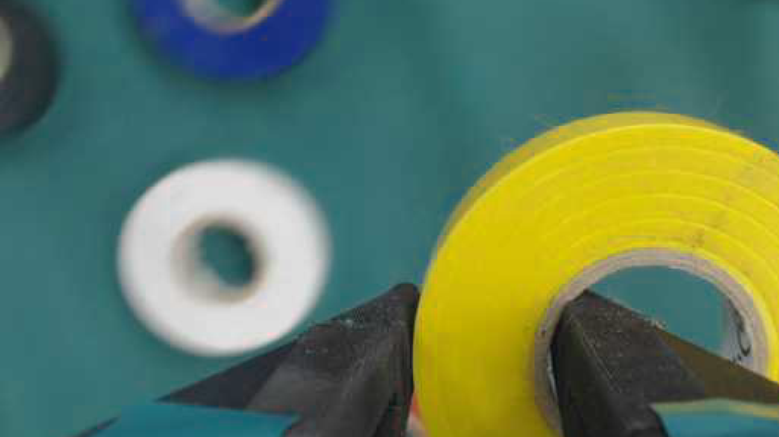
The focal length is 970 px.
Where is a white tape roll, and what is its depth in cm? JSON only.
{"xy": [179, 299], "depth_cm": 38.9}
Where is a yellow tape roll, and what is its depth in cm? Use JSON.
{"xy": [609, 193], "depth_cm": 13.3}
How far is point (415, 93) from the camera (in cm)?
39.8
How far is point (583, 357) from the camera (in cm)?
11.9
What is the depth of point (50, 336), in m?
0.408
